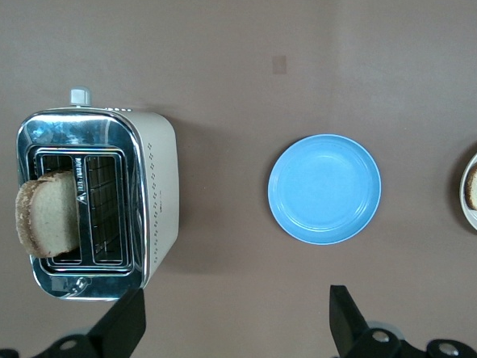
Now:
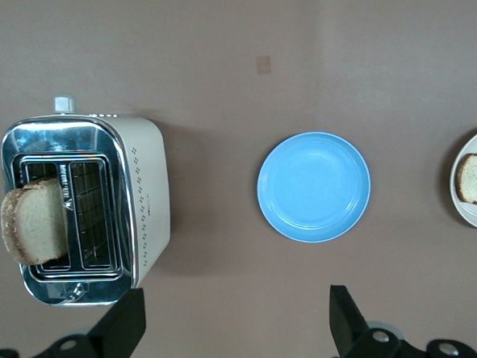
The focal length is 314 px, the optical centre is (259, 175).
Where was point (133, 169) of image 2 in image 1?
[148, 164]
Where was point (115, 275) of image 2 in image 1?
[126, 271]
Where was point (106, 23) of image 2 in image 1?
[122, 17]
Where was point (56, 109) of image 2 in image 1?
[72, 101]
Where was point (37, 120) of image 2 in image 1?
[54, 111]
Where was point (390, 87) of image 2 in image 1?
[404, 92]
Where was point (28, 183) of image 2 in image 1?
[43, 175]
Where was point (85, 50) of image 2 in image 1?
[100, 43]
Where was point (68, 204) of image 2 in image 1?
[82, 198]
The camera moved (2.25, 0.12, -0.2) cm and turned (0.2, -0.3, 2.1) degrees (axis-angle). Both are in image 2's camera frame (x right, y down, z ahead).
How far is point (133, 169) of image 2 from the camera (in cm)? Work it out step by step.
Same point in image 1: (148, 164)
Lens distortion: small
Without the rotation = (148, 164) rotated by (-0.2, 0.3, -2.1) degrees = (150, 169)
Disparity in x = 150 - 133 = 17 px
Pixels from centre = 150 - 259 = -109 px
Depth = (focal length * move right - pixels from centre * move ahead) / disparity = (314 * 2.25 - (-109) * (-0.2)) / 17 = (706.5 - 21.8) / 17 = 684.7 / 17 = 40.3 cm
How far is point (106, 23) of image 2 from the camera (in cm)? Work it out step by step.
Same point in image 1: (122, 17)
Lens distortion: small
Without the rotation = (122, 17) rotated by (-0.2, 0.3, -2.1) degrees = (119, 24)
Disparity in x = 119 - 106 = 13 px
Pixels from centre = 119 - 259 = -140 px
Depth = (focal length * move right - pixels from centre * move ahead) / disparity = (314 * 2.25 - (-140) * (-0.2)) / 13 = (706.5 - 28) / 13 = 678.5 / 13 = 52.2 cm
